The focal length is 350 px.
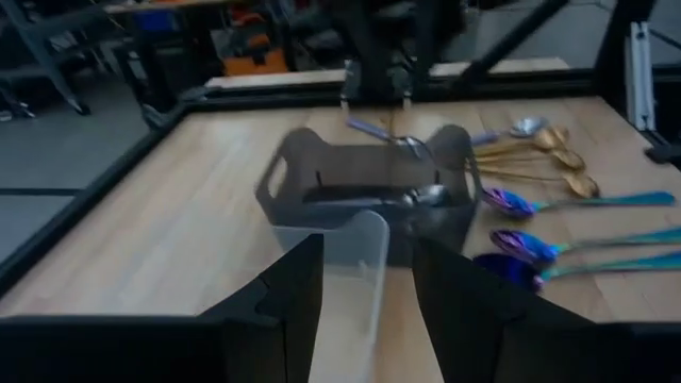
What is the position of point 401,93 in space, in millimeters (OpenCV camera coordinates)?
(100, -172, 584)

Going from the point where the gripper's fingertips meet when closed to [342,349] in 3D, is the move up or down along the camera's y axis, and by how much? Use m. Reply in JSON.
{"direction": "down", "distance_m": 0.101}

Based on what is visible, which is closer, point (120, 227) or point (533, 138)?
point (120, 227)

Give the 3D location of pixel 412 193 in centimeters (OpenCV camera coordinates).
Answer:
(7.8, -0.2, 38.7)

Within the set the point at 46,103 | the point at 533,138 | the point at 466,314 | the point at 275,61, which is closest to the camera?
the point at 466,314

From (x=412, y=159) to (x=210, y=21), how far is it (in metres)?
3.128

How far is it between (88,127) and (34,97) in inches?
34.23

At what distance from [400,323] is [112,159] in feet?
8.582

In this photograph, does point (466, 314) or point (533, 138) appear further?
point (533, 138)

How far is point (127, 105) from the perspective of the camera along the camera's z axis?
3.030m

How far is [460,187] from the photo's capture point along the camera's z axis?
0.355 meters

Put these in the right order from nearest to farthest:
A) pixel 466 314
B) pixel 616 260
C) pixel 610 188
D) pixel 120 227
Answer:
1. pixel 466 314
2. pixel 616 260
3. pixel 610 188
4. pixel 120 227

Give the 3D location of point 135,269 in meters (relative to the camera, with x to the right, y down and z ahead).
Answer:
(-0.216, 0.078, 0.356)

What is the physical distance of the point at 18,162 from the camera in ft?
7.908

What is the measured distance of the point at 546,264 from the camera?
0.300 metres

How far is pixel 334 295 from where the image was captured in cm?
30.7

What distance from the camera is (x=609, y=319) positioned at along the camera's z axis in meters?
0.263

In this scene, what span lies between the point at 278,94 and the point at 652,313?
23.92 inches

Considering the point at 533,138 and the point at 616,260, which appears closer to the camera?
the point at 616,260

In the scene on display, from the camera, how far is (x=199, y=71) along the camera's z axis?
2.589m

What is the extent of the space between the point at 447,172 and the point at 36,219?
232.4 cm

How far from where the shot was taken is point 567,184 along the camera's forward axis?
1.273ft

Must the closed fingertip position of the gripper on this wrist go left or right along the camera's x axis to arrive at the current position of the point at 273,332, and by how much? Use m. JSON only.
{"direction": "left", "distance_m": 0.021}

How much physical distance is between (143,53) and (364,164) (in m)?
2.813

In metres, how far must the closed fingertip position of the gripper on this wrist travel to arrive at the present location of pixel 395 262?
0.218

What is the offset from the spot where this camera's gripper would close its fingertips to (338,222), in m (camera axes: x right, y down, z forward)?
(-0.013, 0.004, 0.178)

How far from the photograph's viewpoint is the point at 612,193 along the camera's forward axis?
1.221ft
